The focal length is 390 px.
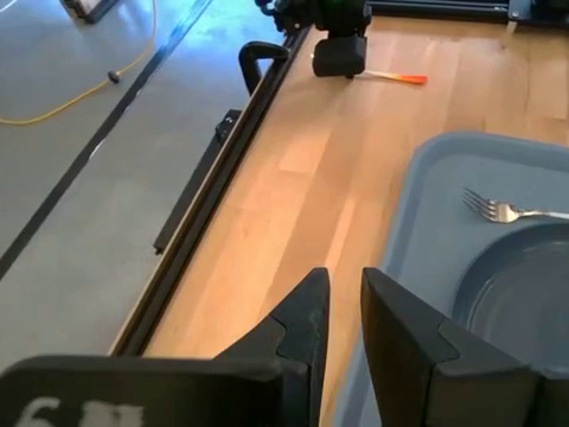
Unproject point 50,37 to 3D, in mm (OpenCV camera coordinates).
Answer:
(-1508, -1138, 2566)

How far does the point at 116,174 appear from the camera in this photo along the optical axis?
174.5 centimetres

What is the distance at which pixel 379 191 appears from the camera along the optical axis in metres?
0.456

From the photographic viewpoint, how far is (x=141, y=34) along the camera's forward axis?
2.406 m

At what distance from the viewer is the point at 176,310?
41.7 cm

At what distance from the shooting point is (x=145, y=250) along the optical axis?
1.474 metres

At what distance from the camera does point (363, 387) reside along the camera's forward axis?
0.343 m

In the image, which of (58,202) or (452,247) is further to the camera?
(58,202)

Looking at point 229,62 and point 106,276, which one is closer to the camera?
point 106,276

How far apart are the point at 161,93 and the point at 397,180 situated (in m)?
1.849

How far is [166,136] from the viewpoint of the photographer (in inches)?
72.06

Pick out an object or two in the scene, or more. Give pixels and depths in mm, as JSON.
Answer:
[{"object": "spoon", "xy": [392, 76], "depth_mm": 559}, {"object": "tray", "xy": [423, 202], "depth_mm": 434}]

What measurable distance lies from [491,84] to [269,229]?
1.222 feet

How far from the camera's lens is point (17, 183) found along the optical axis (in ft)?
5.973

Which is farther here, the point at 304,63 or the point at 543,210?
the point at 304,63

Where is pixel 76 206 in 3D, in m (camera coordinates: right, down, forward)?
(-0.877, -0.027, 1.672)

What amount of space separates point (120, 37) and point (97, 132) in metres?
0.859
